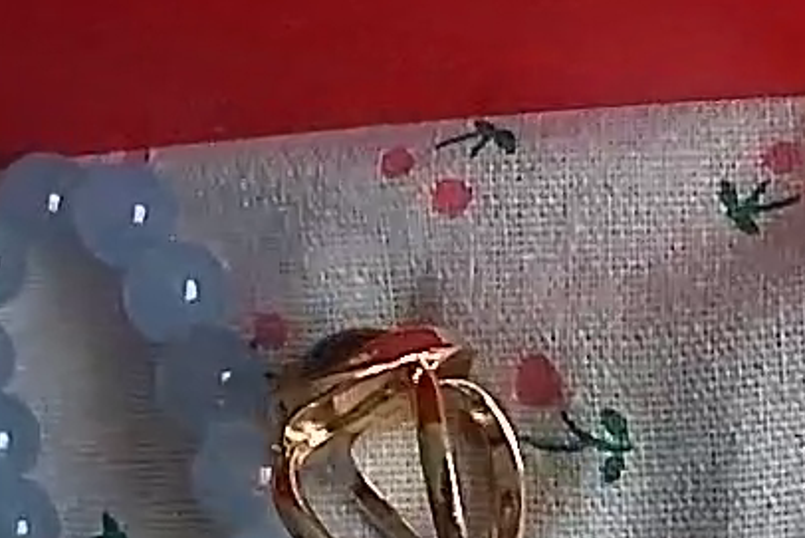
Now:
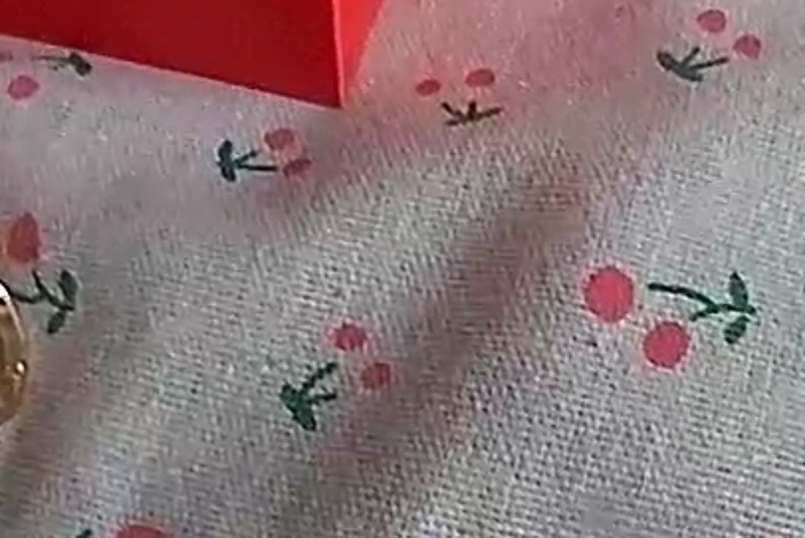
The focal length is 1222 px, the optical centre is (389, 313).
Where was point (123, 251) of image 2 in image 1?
[674, 368]
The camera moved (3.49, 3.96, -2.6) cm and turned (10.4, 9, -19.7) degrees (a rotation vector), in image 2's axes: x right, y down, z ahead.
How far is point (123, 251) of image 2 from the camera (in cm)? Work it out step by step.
Same point in image 1: (674, 368)
Lens distortion: small
With the camera's turn undone = (674, 368) rotated by (-10.4, -9, 19.7) degrees = (413, 649)
Parallax in y = 649 − 251 = 398 px
Pixels from centre = 649 − 313 = 336 px
Depth = (focal length × move down − pixels from centre × move ahead) ÷ parallax = (1222 × 3.96 − 336 × (-2.6)) ÷ 398 = (4839.12 − (-873.6)) ÷ 398 = 5712.72 ÷ 398 = 14.4 cm
